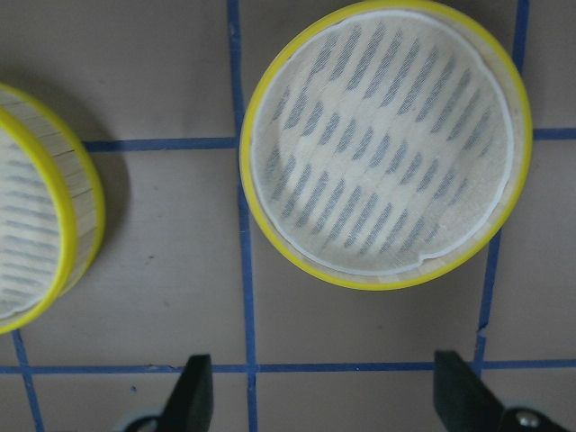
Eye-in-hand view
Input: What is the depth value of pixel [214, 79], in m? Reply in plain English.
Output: Measured from the camera, pixel [214, 79] is 0.362 m away.
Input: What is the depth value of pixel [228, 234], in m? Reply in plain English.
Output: Measured from the camera, pixel [228, 234] is 0.403 m away.
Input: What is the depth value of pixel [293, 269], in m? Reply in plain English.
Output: Measured from the camera, pixel [293, 269] is 0.413 m away.
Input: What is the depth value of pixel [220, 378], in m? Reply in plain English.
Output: Measured from the camera, pixel [220, 378] is 0.450 m away.
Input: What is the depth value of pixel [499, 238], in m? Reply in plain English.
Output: Measured from the camera, pixel [499, 238] is 0.399 m away.
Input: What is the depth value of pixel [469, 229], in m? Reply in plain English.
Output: Measured from the camera, pixel [469, 229] is 0.356 m away.
